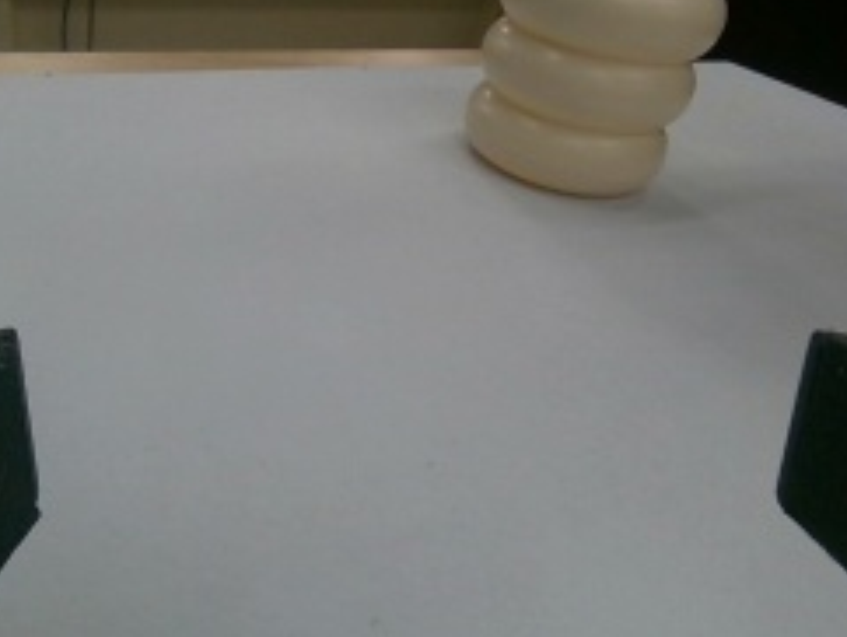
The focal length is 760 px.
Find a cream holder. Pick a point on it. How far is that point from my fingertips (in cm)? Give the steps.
Where the fingertips would meet: pixel (393, 357), depth ≈ 11.2 cm
Cream holder: pixel (607, 29), depth ≈ 32.8 cm
Forward = object depth − fingertip depth = 32.8 − 11.2 = 21.6 cm
Right of the fingertips ≈ 11.2 cm
Down from the fingertips ≈ -13.8 cm
Total distance = √(forward² + right² + down²) = √(21.6² + 11.2² + (-13.8)²) = 28.0 cm
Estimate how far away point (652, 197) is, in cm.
39.0
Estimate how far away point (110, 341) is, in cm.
22.9
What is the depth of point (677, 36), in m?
0.326
